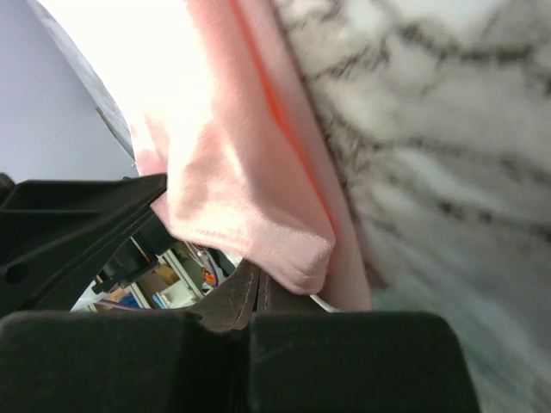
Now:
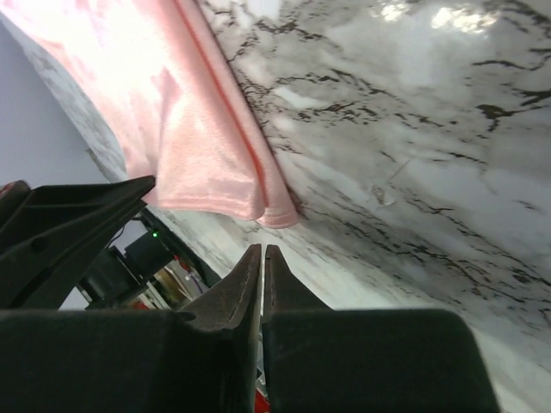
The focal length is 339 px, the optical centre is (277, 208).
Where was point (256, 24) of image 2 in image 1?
[397, 30]
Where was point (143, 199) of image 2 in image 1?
[152, 206]
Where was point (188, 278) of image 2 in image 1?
[200, 254]
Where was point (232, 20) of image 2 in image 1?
[333, 10]
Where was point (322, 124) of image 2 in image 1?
[491, 235]
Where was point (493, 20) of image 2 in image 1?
out of view
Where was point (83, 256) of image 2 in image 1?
[77, 283]
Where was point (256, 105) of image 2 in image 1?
[344, 157]
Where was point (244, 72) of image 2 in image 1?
[333, 103]
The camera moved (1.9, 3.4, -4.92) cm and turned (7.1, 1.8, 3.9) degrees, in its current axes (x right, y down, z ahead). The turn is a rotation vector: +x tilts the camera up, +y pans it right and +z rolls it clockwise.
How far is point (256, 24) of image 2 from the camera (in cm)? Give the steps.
Same point in image 1: (397, 30)
Lens distortion: small
With the camera's turn undone = (397, 30) rotated by (-7.1, -1.8, -3.9) degrees = (369, 75)
Shift in x = 369 - 256 = 113 px
Pixels from centre = 369 - 277 = 92 px
Depth = (focal length × move right - pixels from centre × move ahead) / shift = (339 × 1.9 - 92 × (-4.92)) / 113 = (644.1 - (-452.64)) / 113 = 1096.74 / 113 = 9.7 cm
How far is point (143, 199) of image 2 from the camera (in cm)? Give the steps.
Same point in image 1: (152, 206)
Lens distortion: small
With the camera's turn undone = (152, 206) rotated by (-7.1, -1.8, -3.9) degrees = (140, 257)
Shift in y = 257 - 199 = 58 px
Pixels from centre = 257 - 208 = 49 px
Depth = (focal length × move down - pixels from centre × move ahead) / shift = (339 × 3.4 - 49 × (-4.92)) / 58 = (1152.6 - (-241.08)) / 58 = 1393.68 / 58 = 24.0 cm
